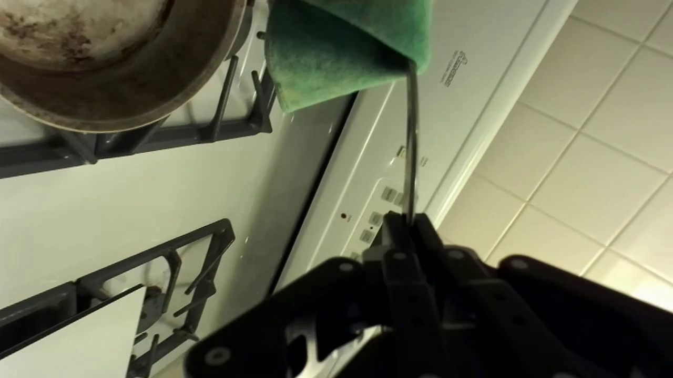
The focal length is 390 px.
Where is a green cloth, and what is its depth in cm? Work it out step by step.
Position in the image: (342, 43)
Edges: (265, 55), (428, 55)
Apparent span = 428 - 265 = 163 px
Real span ≈ 6.3 cm
Distance = focal length × real span / apparent span = 390 × 6.3 / 163 = 15.1 cm
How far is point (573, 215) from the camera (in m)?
0.516
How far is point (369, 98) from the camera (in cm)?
45.6
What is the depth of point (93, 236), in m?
0.378
